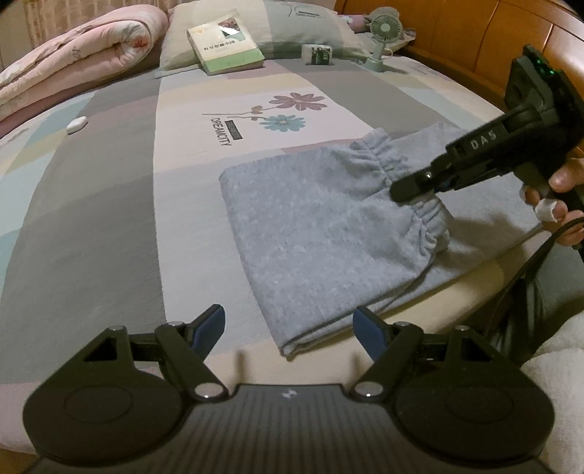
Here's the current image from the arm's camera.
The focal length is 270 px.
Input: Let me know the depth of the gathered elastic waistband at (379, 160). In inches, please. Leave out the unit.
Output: 10.0
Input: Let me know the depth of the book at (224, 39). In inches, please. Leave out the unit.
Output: 24.1
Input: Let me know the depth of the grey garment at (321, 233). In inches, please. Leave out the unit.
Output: 9.8
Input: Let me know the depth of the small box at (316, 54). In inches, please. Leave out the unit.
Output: 25.3
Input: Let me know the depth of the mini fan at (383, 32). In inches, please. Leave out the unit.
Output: 24.0
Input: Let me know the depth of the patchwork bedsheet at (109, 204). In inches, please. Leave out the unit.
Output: 10.8
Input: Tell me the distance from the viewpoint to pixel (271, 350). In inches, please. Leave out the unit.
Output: 7.3
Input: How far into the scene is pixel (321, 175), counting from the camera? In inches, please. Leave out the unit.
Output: 10.9
